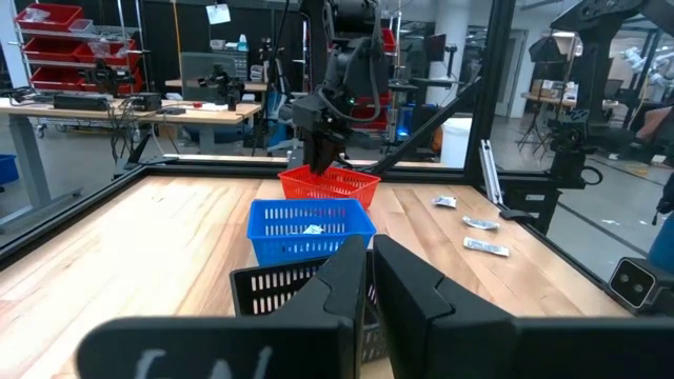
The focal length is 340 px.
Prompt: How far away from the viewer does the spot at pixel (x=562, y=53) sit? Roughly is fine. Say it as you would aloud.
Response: one hundred forty-six inches

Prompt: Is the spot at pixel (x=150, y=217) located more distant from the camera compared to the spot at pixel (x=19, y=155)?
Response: nope

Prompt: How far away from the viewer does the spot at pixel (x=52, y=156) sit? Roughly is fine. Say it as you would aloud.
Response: one hundred forty-one inches

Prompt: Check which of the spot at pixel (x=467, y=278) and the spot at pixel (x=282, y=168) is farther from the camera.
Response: the spot at pixel (x=282, y=168)

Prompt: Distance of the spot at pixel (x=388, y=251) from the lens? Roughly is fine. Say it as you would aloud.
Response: four inches

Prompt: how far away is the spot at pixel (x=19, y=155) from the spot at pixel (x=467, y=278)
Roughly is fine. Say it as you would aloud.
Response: one hundred thirty-two inches

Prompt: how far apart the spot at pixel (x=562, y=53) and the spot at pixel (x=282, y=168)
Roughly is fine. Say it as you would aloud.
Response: one hundred sixty-four inches

